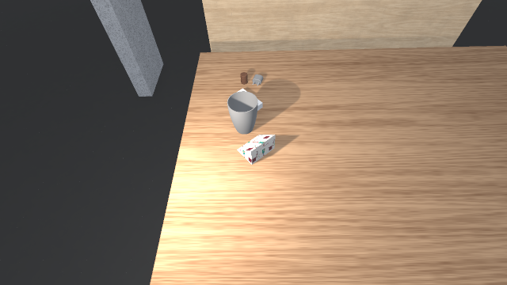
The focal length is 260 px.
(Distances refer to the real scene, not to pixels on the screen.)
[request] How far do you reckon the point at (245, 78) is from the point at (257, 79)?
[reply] approx. 5 cm
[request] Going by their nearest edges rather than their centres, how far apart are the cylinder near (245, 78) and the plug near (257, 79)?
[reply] approx. 2 cm
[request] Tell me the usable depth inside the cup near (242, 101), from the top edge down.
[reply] approx. 12 cm
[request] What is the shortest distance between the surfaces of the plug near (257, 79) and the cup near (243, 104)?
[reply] approx. 17 cm
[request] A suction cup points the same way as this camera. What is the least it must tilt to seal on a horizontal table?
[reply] approx. 37 deg
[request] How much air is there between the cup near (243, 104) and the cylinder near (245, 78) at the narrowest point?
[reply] approx. 18 cm
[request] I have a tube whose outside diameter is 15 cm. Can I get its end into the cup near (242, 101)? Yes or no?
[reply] no
